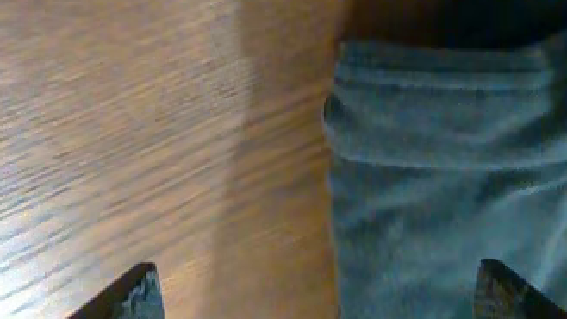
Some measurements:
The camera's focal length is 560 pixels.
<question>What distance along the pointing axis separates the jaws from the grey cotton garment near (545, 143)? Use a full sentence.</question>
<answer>In the pointing direction, the distance still to close between the jaws and the grey cotton garment near (545, 143) is 7.4 cm.</answer>
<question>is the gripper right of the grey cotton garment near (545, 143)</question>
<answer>No.</answer>
